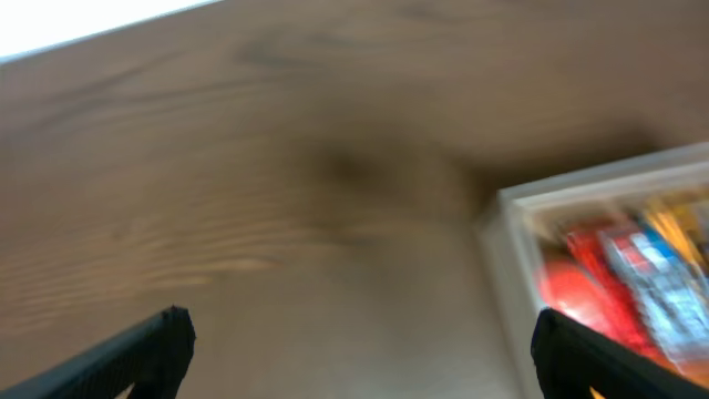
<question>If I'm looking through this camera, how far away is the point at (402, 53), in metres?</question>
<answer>0.395m.</answer>
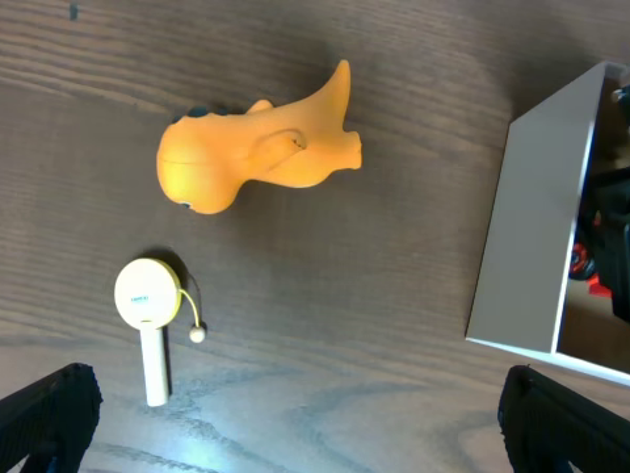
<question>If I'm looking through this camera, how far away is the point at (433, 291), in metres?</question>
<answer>0.340m.</answer>
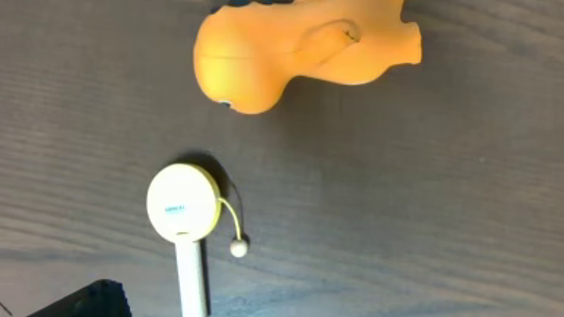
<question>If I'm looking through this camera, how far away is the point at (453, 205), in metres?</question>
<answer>0.320m.</answer>
